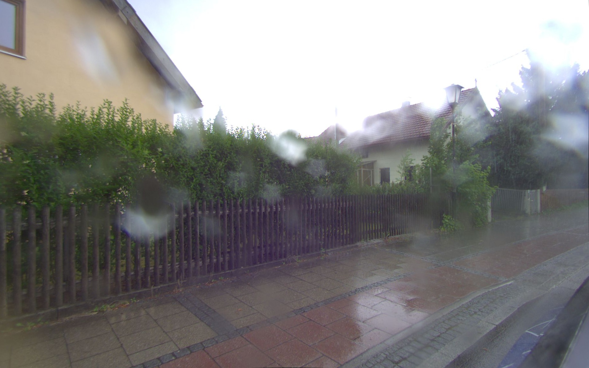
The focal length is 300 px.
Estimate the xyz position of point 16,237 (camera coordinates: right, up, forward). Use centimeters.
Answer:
(-263, -52, 291)

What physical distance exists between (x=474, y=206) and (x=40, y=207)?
10.6 meters

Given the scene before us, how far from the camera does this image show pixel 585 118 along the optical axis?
56.1 ft

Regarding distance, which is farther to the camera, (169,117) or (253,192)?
(169,117)

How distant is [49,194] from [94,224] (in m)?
0.52

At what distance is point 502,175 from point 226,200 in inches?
611

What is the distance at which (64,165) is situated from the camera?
3.32 metres

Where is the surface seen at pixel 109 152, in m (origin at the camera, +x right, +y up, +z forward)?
(-2.13, 0.31, 3.60)

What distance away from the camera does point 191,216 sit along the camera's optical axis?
4075mm

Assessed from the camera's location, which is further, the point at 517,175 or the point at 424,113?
the point at 424,113

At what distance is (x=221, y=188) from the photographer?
465 cm

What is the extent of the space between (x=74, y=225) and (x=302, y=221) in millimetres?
3604

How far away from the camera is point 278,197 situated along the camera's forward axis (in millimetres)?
5159

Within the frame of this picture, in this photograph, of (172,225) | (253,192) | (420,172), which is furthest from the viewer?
(420,172)

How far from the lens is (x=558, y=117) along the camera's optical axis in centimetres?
1808

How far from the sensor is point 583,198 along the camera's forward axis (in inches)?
682

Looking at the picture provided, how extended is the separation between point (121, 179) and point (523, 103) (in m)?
25.5

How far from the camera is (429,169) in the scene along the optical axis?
9.78 metres

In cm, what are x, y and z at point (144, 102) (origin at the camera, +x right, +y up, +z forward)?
(-413, 213, 862)

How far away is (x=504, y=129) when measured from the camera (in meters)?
13.8

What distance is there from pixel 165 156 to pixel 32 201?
4.71 ft

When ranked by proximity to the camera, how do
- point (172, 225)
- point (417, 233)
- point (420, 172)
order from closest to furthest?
point (172, 225) → point (417, 233) → point (420, 172)

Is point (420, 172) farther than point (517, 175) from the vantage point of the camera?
No
